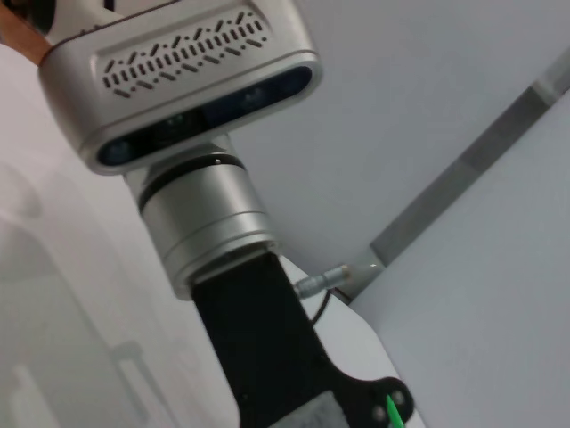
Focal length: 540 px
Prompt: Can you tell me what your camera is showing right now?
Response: I see a depth camera with a vented housing fixed to a robot arm's wrist, with a black bracket and a cable connector beside it, against pale surfaces.

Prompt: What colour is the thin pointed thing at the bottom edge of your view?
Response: Bright green

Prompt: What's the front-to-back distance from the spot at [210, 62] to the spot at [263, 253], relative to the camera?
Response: 4.8 cm

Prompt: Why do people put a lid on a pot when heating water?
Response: A lid keeps the heat in, so the water boils sooner.

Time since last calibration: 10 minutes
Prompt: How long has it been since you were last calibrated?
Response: 10 minutes

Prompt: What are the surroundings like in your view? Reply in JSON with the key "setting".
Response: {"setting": "plain indoor space with pale, smooth surfaces and a grey strip"}

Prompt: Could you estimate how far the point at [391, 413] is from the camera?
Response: 19.3 cm

